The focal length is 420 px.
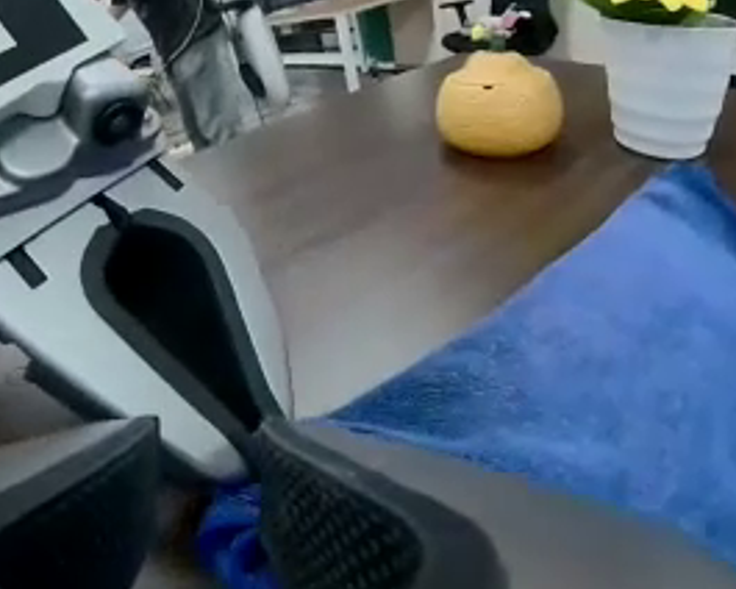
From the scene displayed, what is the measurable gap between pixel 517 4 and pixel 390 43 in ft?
3.772

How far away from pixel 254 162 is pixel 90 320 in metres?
0.317

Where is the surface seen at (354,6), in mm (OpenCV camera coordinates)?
(21, -1726, 2249)

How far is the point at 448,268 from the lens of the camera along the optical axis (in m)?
0.237

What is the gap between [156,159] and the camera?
137 millimetres

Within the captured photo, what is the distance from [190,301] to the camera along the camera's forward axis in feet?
0.475

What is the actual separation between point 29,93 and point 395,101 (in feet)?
1.524

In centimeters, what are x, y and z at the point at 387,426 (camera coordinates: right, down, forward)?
(0.8, 4.7, 15.5)

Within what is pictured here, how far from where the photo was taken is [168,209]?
133 millimetres

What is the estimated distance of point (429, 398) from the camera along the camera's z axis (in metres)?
0.160

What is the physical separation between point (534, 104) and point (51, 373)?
333 millimetres

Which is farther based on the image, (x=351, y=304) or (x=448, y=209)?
(x=448, y=209)

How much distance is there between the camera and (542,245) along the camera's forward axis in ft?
0.801

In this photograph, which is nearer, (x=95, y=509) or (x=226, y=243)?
(x=95, y=509)

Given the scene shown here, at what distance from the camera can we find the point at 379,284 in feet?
0.754

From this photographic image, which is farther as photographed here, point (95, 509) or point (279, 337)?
point (279, 337)

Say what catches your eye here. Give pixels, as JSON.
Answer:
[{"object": "towel", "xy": [690, 357]}]

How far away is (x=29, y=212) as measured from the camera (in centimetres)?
9.0
